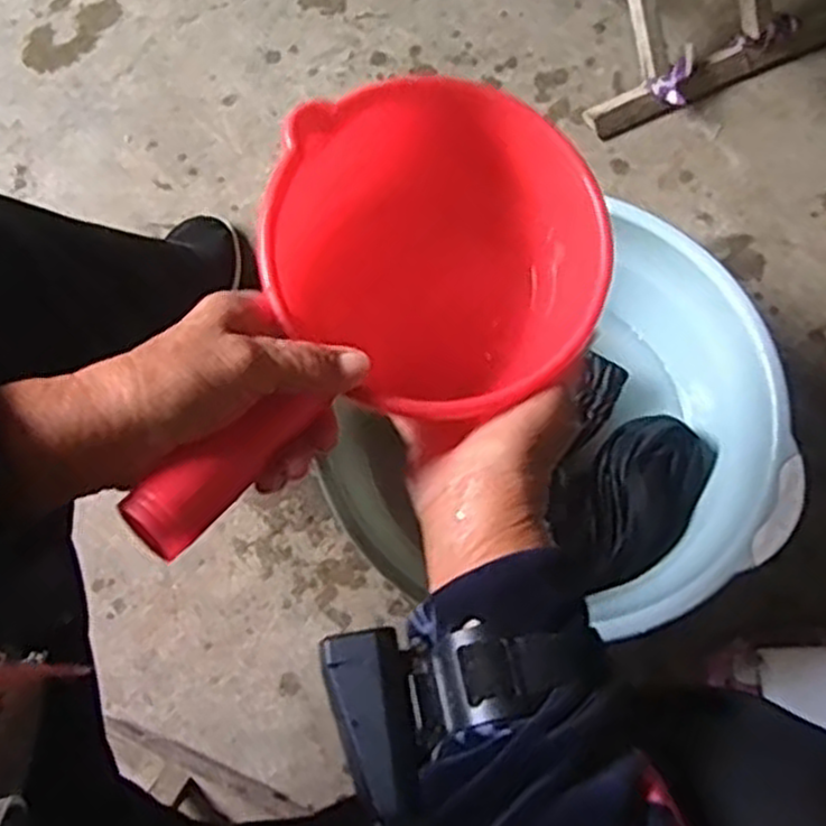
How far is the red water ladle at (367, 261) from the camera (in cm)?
42.0
